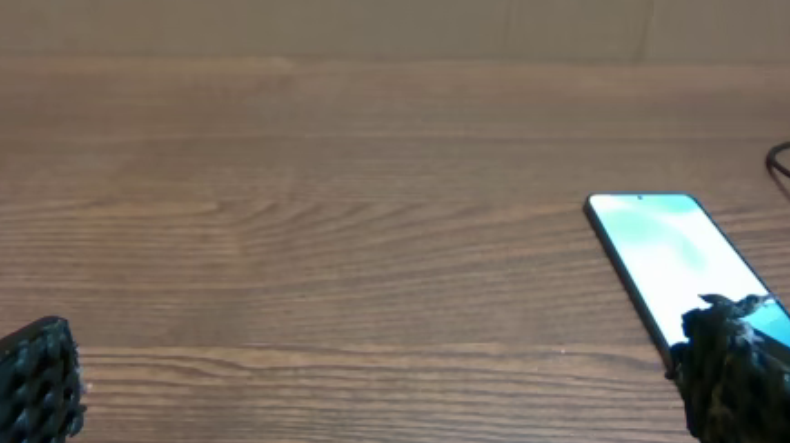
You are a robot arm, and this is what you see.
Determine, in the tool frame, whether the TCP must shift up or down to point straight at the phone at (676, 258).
down
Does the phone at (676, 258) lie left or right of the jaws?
right
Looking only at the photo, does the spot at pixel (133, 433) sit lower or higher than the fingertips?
lower
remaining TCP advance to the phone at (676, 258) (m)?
0.211
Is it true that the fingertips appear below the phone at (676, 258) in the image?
yes
